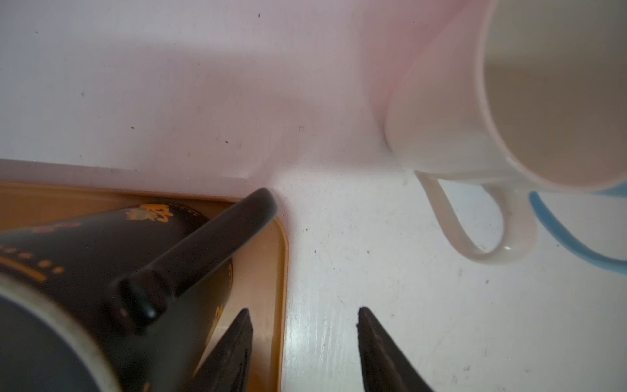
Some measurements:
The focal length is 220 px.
**Question:** How long is a straight line from the fingertips to the black handle seen at column 144, row 291? (Unit: cm) Format: JSON
**Answer:** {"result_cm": 5.9}

**Question:** fingertips to the mug seen at column 116, row 282, full move in tool frame pls
(Unit: cm) Format: JSON Use signs: + is left and down and forward.
**Answer:** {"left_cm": 6.0, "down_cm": -3.1, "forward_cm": -0.9}

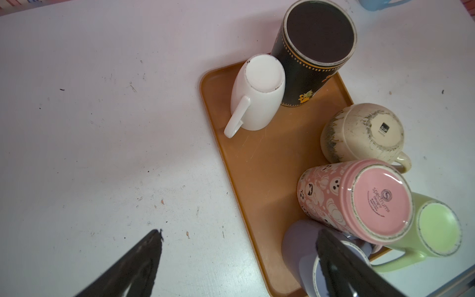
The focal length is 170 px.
**Question:** How long is a straight line from the fingertips to the brown tray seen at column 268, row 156? (Unit: cm) Format: JSON
**Answer:** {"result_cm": 21.1}

**Question:** fingertips to the white mug seen at column 259, row 83, full move in tool frame pls
(Unit: cm) Format: JSON Positive means left and down and forward.
**Answer:** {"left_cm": -2.9, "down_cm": -6.1, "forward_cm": 15.7}

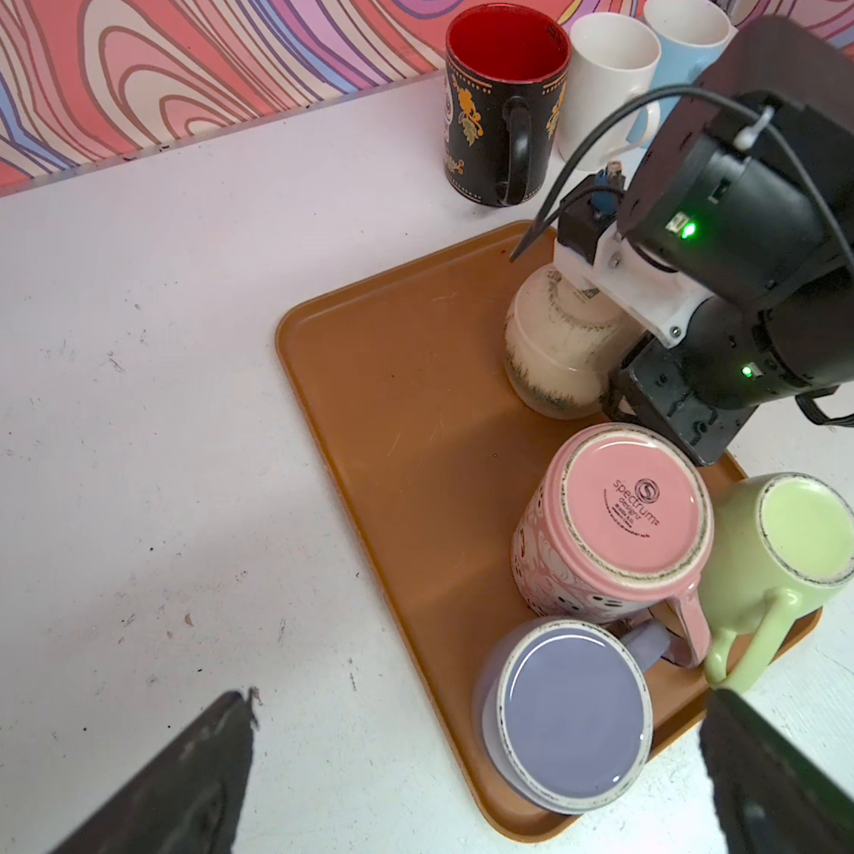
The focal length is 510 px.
**Question:** How long is a straight line from the fingertips to the green mug? (Unit: cm) Format: JSON
**Answer:** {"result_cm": 22.6}

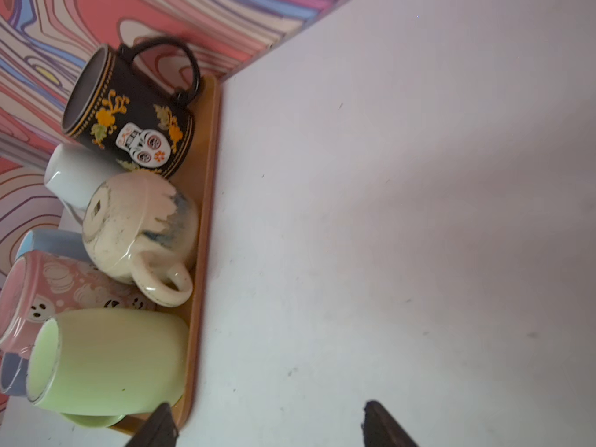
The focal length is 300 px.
**Question:** How long is a straight line from the fingertips to the black mug seen at column 123, row 117? (Unit: cm) Format: JSON
**Answer:** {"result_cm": 31.6}

